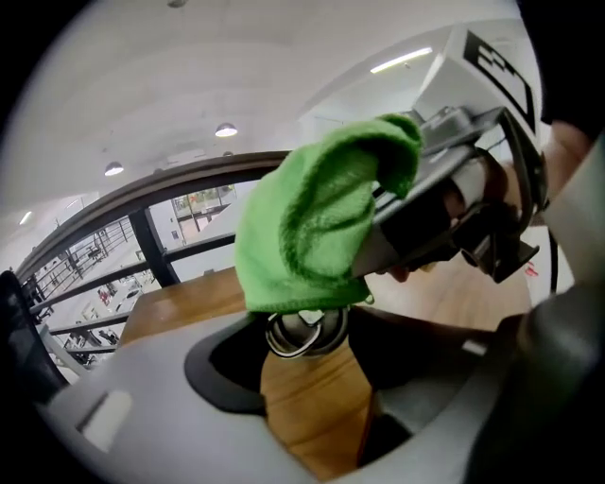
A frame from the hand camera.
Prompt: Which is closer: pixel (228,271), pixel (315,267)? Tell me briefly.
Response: Pixel (315,267), by the look of it.

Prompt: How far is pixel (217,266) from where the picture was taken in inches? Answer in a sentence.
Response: It's roughly 67.5 inches from the lens.

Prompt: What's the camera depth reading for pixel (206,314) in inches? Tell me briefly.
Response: Approximately 8.6 inches.

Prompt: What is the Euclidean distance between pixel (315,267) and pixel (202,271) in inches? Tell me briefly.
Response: Looks like 83.4 inches.

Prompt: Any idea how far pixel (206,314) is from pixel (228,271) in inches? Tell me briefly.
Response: roughly 5.4 inches

